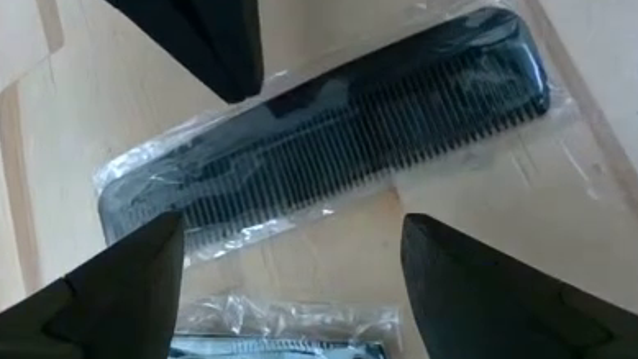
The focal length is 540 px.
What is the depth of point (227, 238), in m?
0.14
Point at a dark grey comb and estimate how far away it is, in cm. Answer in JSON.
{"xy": [451, 84], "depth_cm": 11.6}
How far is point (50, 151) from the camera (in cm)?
18.3
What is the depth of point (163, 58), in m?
0.16
